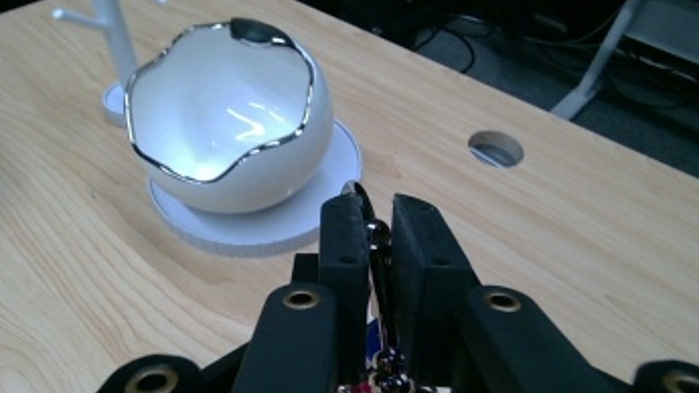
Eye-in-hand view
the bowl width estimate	12.4 centimeters
